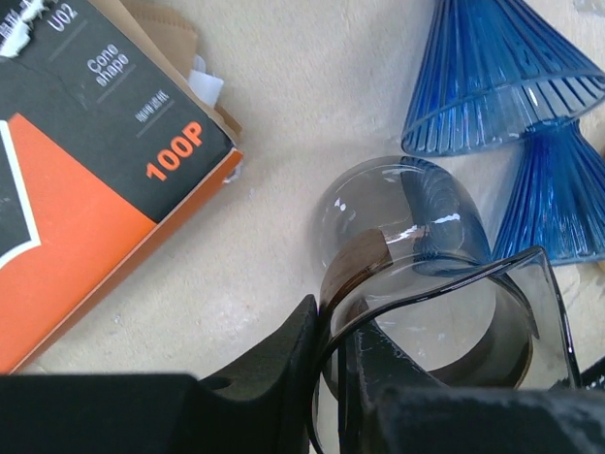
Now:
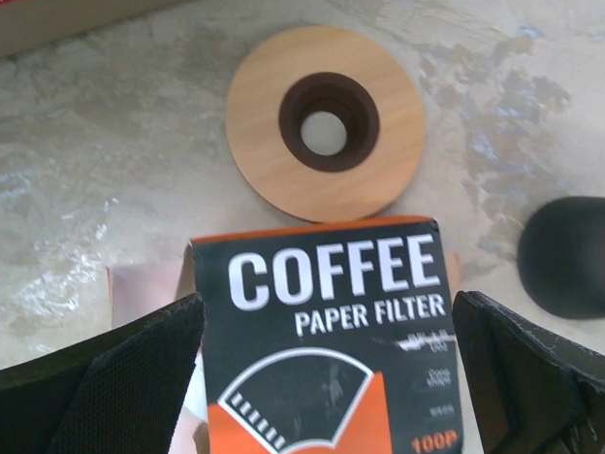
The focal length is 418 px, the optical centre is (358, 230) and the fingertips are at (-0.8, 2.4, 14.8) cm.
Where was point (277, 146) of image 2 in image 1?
out of view
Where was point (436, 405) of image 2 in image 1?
[140, 104]
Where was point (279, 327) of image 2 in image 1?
out of view
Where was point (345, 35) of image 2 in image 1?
out of view
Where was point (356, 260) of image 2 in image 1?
out of view
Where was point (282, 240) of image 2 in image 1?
out of view
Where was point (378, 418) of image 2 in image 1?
[67, 172]
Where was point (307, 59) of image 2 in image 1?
out of view
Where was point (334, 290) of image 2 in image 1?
out of view
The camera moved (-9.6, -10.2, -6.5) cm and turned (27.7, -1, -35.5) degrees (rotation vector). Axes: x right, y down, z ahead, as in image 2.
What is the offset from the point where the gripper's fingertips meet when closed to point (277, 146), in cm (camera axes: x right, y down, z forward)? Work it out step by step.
In image 1: out of view, so can't triangulate
Estimated depth ≈ 23.8 cm
Right of the camera = (x - centre x) × depth / focal length = (277 - 358) × 23.8 / 418 = -4.6 cm
Down from the camera = (y - centre y) × depth / focal length = (146 - 230) × 23.8 / 418 = -4.8 cm
Offset = (right, down, depth) - fingertips = (-4.6, -4.8, 23.8) - (-0.8, 2.4, 14.8) = (-3.8, -7.2, 9.0) cm
If I closed now, would that point be between the fingertips? no
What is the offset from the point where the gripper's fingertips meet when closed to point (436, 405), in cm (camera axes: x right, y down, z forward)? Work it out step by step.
In image 1: (140, 104)
Lens distortion: small
With the camera's turn undone = (140, 104) rotated by (-27.7, 1, 35.5) degrees = (212, 207)
Parallax in x = 212 - 436 = -224 px
Pixels from centre = 212 - 358 = -146 px
Depth = (focal length × move right - pixels from centre × move ahead) / parallax = (418 × (-9.6) - (-146) × (-6.5)) / (-224) = (-4012.8 - 949) / (-224) = -4961.8 / (-224) = 22.2 cm
Right of the camera = (x - centre x) × depth / focal length = (436 - 358) × 22.2 / 418 = 4.1 cm
Down from the camera = (y - centre y) × depth / focal length = (405 - 230) × 22.2 / 418 = 9.3 cm
Offset = (right, down, depth) - fingertips = (4.1, 9.3, 22.2) - (-0.8, 2.4, 14.8) = (4.9, 6.9, 7.4) cm
If I closed now, would that point be between the fingertips? no
